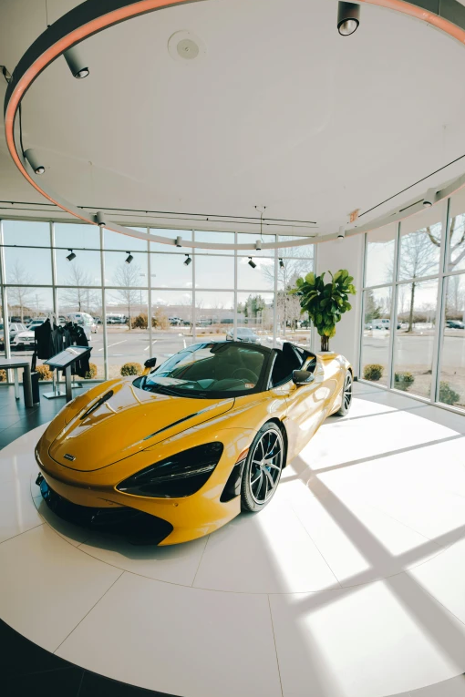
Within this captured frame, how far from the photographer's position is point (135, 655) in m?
1.27

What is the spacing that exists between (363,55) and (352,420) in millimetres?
4074

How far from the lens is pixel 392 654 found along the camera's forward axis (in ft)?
4.26

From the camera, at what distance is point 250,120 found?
142 inches

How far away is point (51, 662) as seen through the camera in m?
1.23

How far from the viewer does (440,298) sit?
5.92 meters

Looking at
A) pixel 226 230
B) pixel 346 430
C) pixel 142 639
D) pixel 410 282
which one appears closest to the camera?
pixel 142 639

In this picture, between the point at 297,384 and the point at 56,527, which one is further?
the point at 297,384

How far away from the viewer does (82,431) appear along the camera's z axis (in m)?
2.04

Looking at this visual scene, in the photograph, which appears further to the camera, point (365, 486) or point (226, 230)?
point (226, 230)

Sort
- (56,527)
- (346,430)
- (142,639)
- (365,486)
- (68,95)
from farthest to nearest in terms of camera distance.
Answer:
(346,430) → (68,95) → (365,486) → (56,527) → (142,639)

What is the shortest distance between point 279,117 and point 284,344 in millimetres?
2571

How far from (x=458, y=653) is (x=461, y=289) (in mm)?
5771

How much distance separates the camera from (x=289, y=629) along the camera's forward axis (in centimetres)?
140

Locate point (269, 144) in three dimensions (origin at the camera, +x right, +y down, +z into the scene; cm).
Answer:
(48, -265, 411)

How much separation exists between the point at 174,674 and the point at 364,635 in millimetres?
825

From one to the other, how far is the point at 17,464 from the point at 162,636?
2.43m

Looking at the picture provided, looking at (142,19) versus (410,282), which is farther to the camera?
(410,282)

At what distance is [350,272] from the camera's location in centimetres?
835

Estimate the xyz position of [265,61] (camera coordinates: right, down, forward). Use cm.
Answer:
(29, -253, 280)

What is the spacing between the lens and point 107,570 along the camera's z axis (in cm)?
172

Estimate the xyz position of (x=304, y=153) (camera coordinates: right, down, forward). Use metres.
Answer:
(0.98, -2.67, 4.35)

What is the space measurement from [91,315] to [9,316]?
6.17 feet
